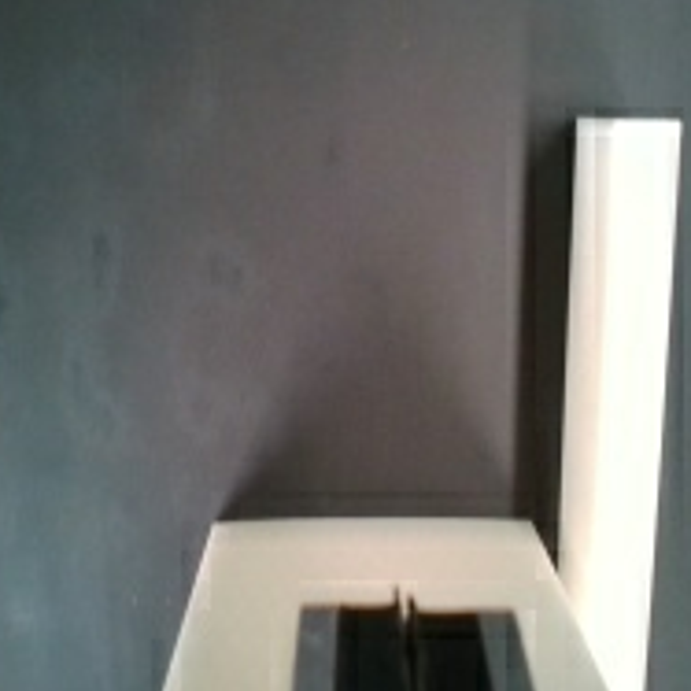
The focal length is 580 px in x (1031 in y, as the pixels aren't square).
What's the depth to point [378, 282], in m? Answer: 0.210 m
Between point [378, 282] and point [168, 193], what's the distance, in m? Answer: 0.076 m
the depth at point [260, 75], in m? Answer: 0.201 m
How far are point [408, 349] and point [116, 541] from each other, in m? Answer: 0.116 m
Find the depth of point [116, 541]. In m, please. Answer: 0.221 m
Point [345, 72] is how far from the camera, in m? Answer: 0.201 m
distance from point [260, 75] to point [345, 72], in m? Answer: 0.029 m
